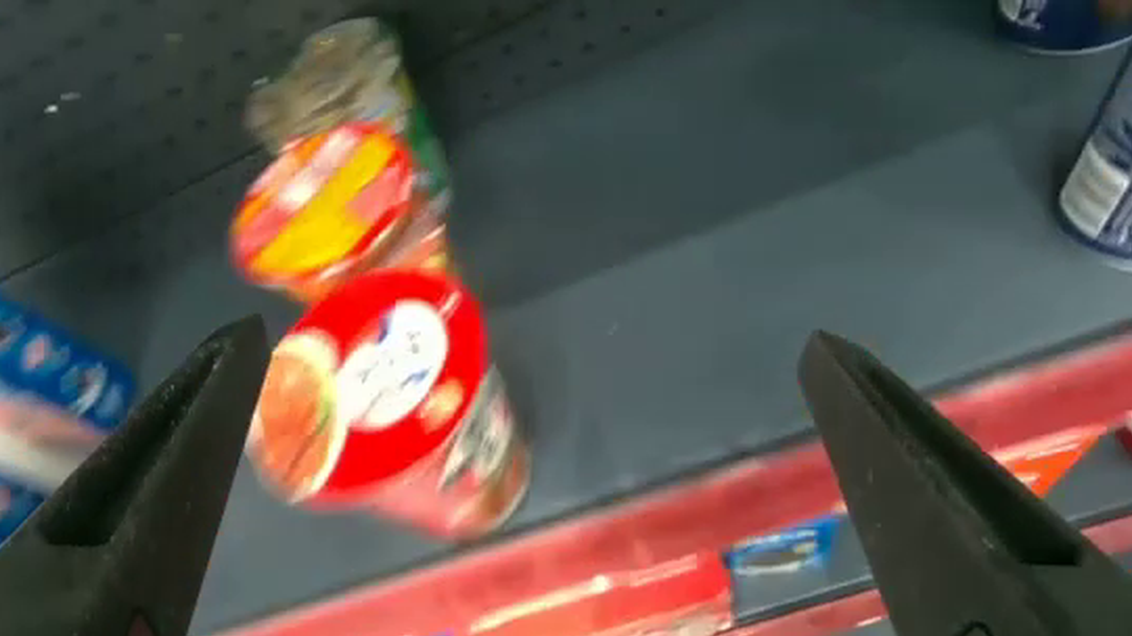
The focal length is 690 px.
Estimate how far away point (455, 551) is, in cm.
33.2
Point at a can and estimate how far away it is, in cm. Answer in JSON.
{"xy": [383, 436], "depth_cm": 25.3}
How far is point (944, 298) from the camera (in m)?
0.306
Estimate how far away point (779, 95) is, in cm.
39.1
